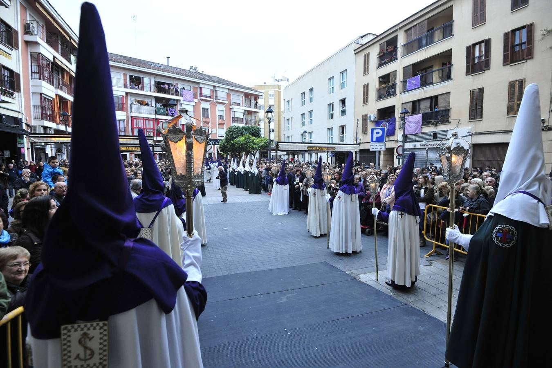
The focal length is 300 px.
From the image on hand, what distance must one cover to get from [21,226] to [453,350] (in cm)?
492

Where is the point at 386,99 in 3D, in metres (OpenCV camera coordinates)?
(9.90, -7.52, 26.81)

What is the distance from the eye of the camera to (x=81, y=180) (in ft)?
4.41

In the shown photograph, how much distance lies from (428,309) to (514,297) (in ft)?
7.17

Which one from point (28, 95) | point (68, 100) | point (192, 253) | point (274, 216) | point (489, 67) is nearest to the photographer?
point (192, 253)

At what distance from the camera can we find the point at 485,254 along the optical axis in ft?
9.36

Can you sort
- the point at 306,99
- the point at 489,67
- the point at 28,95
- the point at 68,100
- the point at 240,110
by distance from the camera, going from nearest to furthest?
the point at 489,67
the point at 28,95
the point at 68,100
the point at 306,99
the point at 240,110

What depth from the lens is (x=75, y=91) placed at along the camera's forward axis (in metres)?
1.32

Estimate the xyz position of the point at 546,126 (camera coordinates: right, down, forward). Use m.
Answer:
(14.31, -3.02, 15.85)

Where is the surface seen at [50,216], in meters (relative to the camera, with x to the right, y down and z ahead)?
(-2.58, 0.37, 3.43)

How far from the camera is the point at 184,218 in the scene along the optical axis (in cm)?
668

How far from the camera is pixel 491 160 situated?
733 inches

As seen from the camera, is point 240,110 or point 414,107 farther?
point 240,110

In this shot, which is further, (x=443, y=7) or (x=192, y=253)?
(x=443, y=7)

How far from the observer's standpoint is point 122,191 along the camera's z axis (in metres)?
1.46

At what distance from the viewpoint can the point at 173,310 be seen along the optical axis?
5.97 feet

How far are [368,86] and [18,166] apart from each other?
27827mm

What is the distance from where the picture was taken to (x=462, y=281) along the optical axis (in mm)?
3104

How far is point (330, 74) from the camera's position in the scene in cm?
3469

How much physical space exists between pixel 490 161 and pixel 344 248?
53.9ft

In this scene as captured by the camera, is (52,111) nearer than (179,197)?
No

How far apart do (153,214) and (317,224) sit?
557 centimetres

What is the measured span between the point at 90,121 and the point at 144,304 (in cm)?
97
